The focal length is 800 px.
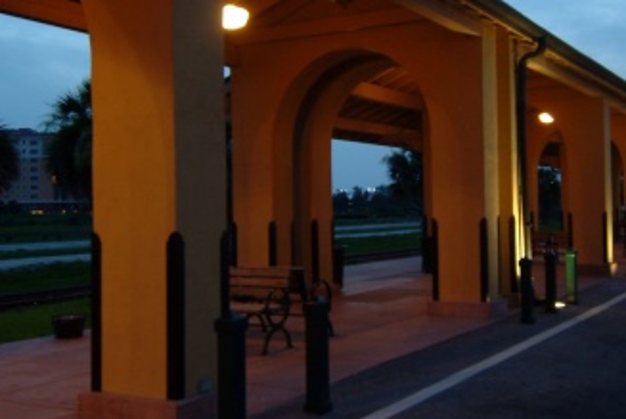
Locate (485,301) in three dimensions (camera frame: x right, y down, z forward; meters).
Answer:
(2.57, 1.36, 11.78)

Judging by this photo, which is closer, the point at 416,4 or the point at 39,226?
the point at 416,4

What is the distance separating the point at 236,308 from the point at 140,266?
3.86 metres

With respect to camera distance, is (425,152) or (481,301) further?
(425,152)

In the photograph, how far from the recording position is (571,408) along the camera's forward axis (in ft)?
21.2

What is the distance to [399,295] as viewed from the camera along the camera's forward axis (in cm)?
1517

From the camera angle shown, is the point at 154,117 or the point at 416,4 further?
the point at 416,4

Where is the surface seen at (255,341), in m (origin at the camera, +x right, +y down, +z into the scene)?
(-0.71, 1.67, 10.38)

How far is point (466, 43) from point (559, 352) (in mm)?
5118

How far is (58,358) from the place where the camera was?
30.4 ft

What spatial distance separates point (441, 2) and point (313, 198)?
5036 mm

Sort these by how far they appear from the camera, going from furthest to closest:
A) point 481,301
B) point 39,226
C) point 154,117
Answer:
point 39,226, point 481,301, point 154,117

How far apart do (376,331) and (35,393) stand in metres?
4.70

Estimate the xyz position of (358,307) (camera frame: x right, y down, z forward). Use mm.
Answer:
(803, 1644, 13634)

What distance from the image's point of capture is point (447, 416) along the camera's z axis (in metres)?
6.34

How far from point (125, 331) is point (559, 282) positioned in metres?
12.6

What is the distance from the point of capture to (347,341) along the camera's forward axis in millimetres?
10126

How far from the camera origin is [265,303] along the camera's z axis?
9.68 meters

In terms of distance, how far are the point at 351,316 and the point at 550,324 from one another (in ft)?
10.0

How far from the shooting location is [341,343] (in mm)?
9999

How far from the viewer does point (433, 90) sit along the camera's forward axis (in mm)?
12179

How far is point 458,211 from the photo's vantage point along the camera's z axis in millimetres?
12071

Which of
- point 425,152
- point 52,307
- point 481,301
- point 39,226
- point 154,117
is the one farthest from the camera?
point 39,226
